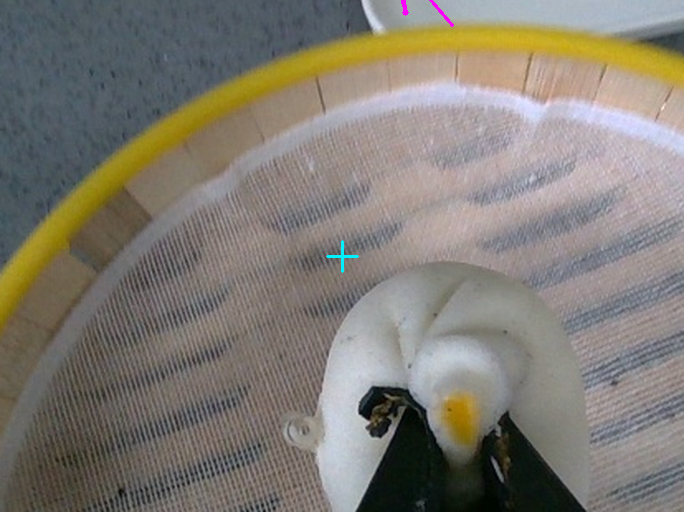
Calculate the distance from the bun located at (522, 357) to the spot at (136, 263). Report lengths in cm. 11.0 cm
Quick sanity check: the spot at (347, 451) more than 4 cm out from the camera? Yes
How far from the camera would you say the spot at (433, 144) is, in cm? 17.7 cm
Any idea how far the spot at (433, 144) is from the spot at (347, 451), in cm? 10.3 cm
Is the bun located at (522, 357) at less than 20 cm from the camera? Yes
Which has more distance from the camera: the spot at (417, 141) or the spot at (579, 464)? The spot at (417, 141)
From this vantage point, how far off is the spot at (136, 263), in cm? 17.0 cm
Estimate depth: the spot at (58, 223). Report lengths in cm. 14.9 cm
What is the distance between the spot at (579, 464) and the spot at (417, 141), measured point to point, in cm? 10.4 cm
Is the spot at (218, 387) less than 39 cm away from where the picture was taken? Yes
